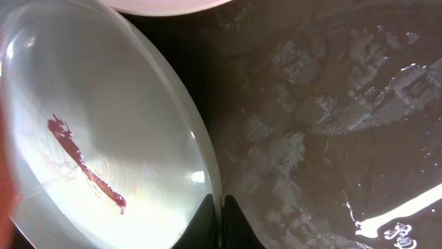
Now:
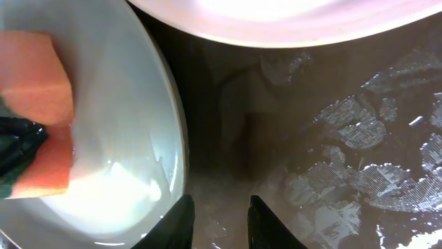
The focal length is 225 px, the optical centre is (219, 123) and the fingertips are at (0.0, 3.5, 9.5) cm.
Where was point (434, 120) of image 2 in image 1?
[352, 54]
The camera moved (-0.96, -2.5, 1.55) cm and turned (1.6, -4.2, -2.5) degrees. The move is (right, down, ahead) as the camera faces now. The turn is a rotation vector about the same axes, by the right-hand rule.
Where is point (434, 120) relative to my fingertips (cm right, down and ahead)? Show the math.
In image 1: (352, 54)
Lens distortion: small
Corrected for the turn = (352, 54) rotated by (-1.6, 4.2, 2.5) degrees = (377, 64)
Parallax in x = 377 - 434 = -57 px
Pixels from centre = 377 - 219 = 158 px
Depth = (focal length · move right - pixels from centre · move ahead) / parallax = (225 · (-0.96) - 158 · 1.55) / (-57) = (-216 - 244.9) / (-57) = -460.9 / (-57) = 8.1 cm
Right of the camera = (x - centre x) · depth / focal length = (434 - 219) · 8.1 / 225 = 7.7 cm
Down from the camera = (y - centre y) · depth / focal length = (120 - 123) · 8.1 / 225 = -0.1 cm
Offset = (right, down, depth) - fingertips = (7.7, -0.1, 8.1) - (0.0, 3.5, 9.5) = (7.7, -3.6, -1.4) cm
Between the fingers? no
